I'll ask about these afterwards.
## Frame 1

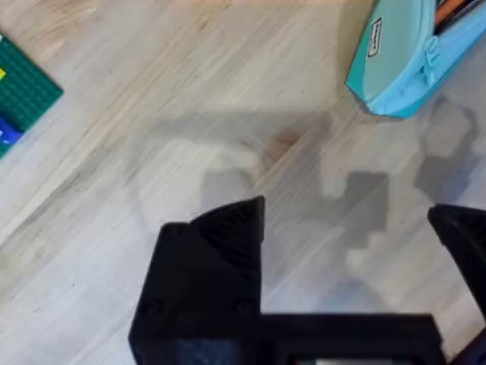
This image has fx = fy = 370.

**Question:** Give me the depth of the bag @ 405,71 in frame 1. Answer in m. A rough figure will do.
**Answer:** 0.29

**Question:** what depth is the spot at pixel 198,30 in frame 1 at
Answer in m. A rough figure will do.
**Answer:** 0.37

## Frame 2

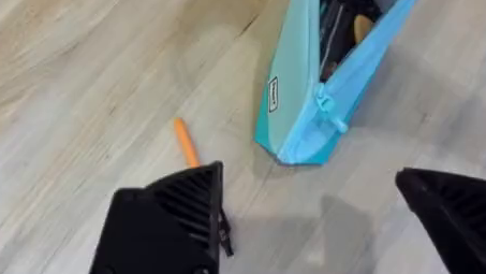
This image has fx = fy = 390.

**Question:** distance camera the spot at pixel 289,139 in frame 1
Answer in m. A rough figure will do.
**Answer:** 0.38

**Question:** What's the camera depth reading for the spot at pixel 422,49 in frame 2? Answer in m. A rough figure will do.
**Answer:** 0.45

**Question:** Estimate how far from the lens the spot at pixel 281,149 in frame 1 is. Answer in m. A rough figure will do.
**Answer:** 0.38

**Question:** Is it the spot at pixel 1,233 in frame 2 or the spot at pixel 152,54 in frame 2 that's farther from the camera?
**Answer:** spot at pixel 152,54 in frame 2

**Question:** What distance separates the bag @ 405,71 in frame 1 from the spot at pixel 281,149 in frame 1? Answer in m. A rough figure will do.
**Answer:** 0.14

